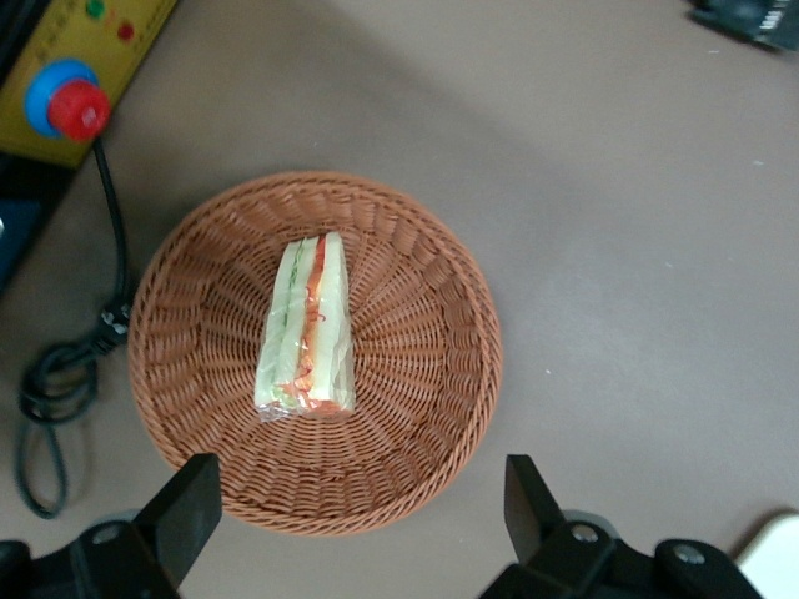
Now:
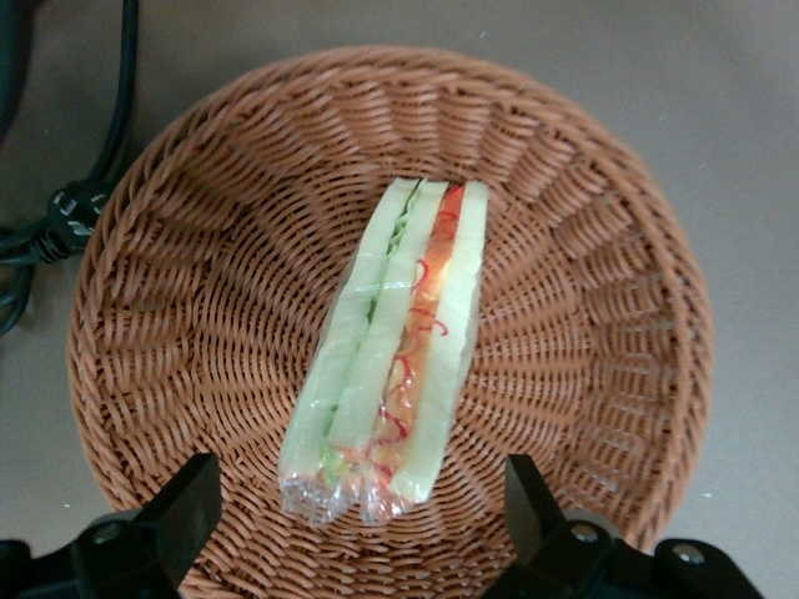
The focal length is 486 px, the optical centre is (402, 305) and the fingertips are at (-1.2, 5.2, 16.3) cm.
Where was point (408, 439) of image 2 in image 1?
[311, 373]
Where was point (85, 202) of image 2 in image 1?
[118, 312]
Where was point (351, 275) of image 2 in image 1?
[272, 304]
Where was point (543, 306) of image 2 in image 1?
[399, 288]
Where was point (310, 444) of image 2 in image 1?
[266, 388]
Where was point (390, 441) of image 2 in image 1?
[302, 376]
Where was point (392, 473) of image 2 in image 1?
[307, 390]
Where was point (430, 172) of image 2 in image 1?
[309, 232]
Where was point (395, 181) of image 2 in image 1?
[288, 245]
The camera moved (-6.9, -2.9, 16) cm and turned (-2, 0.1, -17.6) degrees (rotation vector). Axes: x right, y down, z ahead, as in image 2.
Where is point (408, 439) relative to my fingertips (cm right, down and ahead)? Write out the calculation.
In image 1: (311, 373)
Lens distortion: small
Corrected for the turn = (311, 373) rotated by (2, -0.1, 17.6) degrees = (297, 325)
Disparity in y = 325 - 439 = -114 px
Pixels from centre = 325 - 305 = 20 px
Depth = (focal length * move down - pixels from centre * move ahead) / disparity = (486 * (-2.9) - 20 * 16) / (-114) = (-1409.4 - 320) / (-114) = -1729.4 / (-114) = 15.2 cm
Right of the camera = (x - centre x) * depth / focal length = (408 - 402) * 15.2 / 486 = 0.2 cm
Down from the camera = (y - centre y) * depth / focal length = (439 - 305) * 15.2 / 486 = 4.2 cm
From the fingertips = (right, down, depth) - fingertips = (0.2, 4.2, 15.2) - (-1.2, 5.2, 16.3) = (1.4, -1.0, -1.1) cm
Would the fingertips close on that exact spot? maybe
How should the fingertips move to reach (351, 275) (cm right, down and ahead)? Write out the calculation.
In image 1: (272, 304)
Lens distortion: small
Corrected for the turn = (272, 304) rotated by (2, -0.1, 17.6) degrees = (280, 248)
Disparity in x = 280 - 351 = -71 px
Pixels from centre = 280 - 402 = -122 px
Depth = (focal length * move right - pixels from centre * move ahead) / disparity = (486 * (-6.9) - (-122) * 16) / (-71) = (-3353.4 - (-1952)) / (-71) = -1401.4 / (-71) = 19.7 cm
Right of the camera = (x - centre x) * depth / focal length = (351 - 402) * 19.7 / 486 = -2.1 cm
Down from the camera = (y - centre y) * depth / focal length = (275 - 305) * 19.7 / 486 = -1.2 cm
From the fingertips = (right, down, depth) - fingertips = (-2.1, -1.2, 19.7) - (-1.2, 5.2, 16.3) = (-0.9, -6.4, 3.4) cm
Would the fingertips close on that exact spot? no
